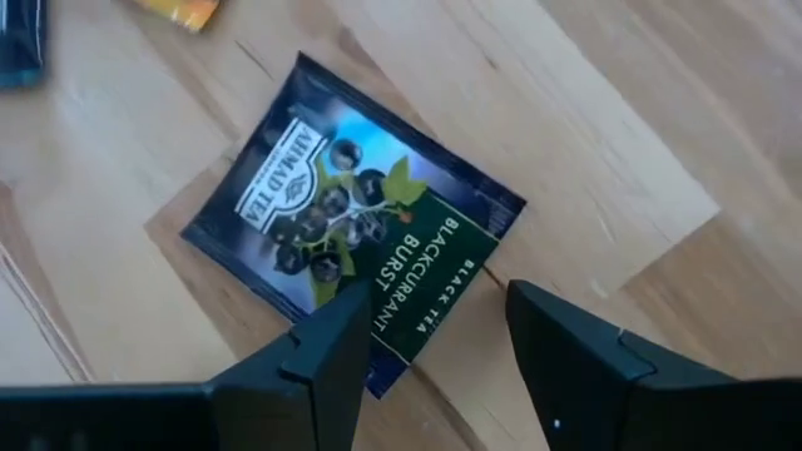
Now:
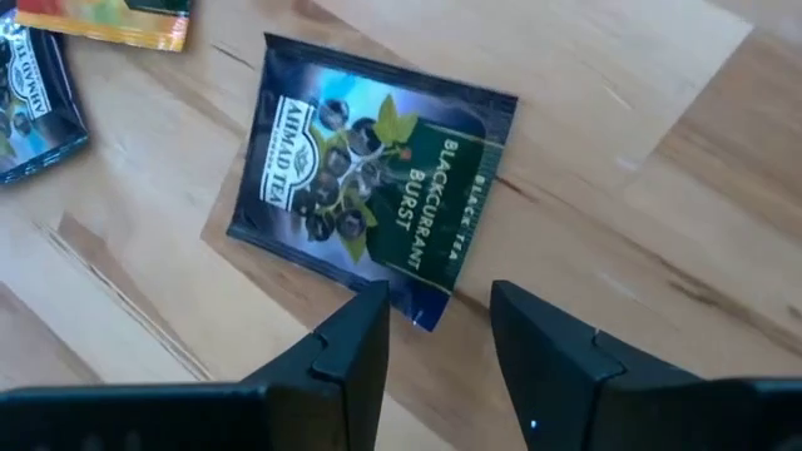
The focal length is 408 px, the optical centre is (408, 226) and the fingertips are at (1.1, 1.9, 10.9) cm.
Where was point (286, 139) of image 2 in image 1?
[286, 162]
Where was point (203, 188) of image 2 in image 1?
[168, 176]
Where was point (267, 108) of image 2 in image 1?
[274, 123]
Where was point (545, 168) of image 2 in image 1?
[530, 272]
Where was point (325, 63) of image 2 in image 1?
[351, 102]
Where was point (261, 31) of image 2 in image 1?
[295, 49]
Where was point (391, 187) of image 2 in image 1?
[382, 244]
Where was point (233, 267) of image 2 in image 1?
[173, 271]
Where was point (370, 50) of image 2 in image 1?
[399, 108]
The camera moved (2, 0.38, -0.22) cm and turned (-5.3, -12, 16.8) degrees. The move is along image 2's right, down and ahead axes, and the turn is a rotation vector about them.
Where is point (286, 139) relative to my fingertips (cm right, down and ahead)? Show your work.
In image 1: (286, 162)
Lens distortion: small
Without the rotation = (286, 162) rotated by (5.3, 12, -16.8) degrees = (355, 152)
Parallax in x = 355 - 286 = 69 px
Pixels from centre = 355 - 408 = -53 px
Depth = (focal length * move right - pixels from centre * move ahead) / parallax = (408 * 2 - (-53) * (-0.22)) / 69 = (816 - 11.66) / 69 = 804.34 / 69 = 11.7 cm
Right of the camera = (x - centre x) * depth / focal length = (286 - 408) * 11.7 / 408 = -3.5 cm
Down from the camera = (y - centre y) * depth / focal length = (139 - 226) * 11.7 / 408 = -2.5 cm
From the fingertips = (right, down, depth) - fingertips = (-3.5, -2.5, 11.7) - (1.1, 1.9, 10.9) = (-4.6, -4.4, 0.8) cm
Between the fingers? no
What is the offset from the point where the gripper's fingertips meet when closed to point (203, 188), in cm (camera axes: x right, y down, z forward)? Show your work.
In image 1: (168, 176)
Lens distortion: small
Without the rotation = (168, 176) rotated by (5.3, 12, -16.8) degrees = (261, 198)
Parallax in x = 261 - 203 = 58 px
Pixels from centre = 261 - 408 = -147 px
Depth = (focal length * move right - pixels from centre * move ahead) / parallax = (408 * 2 - (-147) * (-0.22)) / 58 = (816 - 32.34) / 58 = 783.66 / 58 = 13.5 cm
Right of the camera = (x - centre x) * depth / focal length = (203 - 408) * 13.5 / 408 = -6.8 cm
Down from the camera = (y - centre y) * depth / focal length = (188 - 226) * 13.5 / 408 = -1.3 cm
From the fingertips = (right, down, depth) - fingertips = (-6.8, -1.3, 13.5) - (1.1, 1.9, 10.9) = (-7.9, -3.2, 2.6) cm
Between the fingers? no
